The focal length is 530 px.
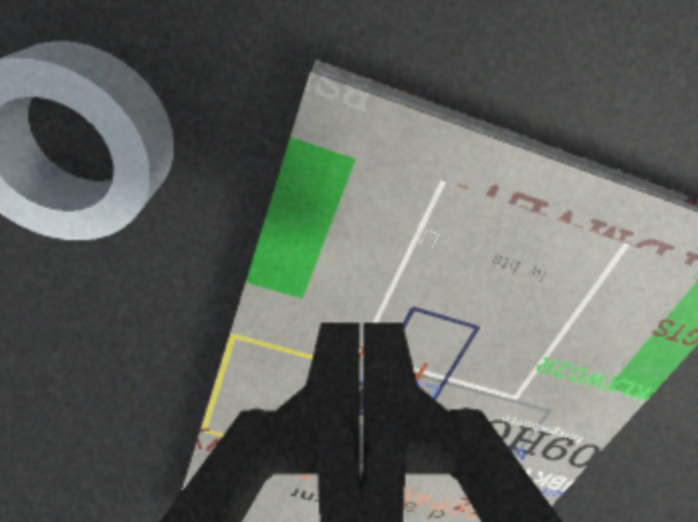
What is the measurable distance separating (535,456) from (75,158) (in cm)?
19.1

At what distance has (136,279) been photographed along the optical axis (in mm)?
185

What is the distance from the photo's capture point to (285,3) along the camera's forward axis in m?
0.132

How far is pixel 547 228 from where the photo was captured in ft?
0.494

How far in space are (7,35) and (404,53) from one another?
0.346ft

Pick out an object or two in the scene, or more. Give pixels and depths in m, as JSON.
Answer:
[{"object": "book", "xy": [477, 295], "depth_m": 0.165}]

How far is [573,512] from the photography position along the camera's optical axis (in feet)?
0.818

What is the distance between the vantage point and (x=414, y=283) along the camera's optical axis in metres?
0.164

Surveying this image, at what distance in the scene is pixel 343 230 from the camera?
154mm

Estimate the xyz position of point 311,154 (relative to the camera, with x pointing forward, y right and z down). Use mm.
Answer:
(141, -10, -29)

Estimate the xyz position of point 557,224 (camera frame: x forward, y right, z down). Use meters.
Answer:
(0.150, 0.060, -0.010)

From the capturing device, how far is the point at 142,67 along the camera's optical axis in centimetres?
14.4

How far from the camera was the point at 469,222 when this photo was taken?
0.495 feet
